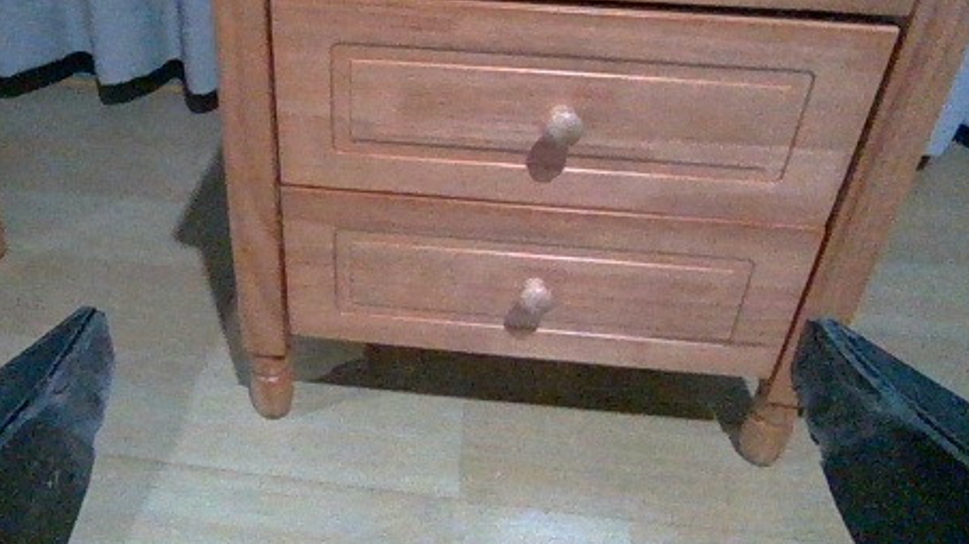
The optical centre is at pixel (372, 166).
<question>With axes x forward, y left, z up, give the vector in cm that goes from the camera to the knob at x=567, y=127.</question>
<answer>(51.7, -11.8, 2.4)</answer>
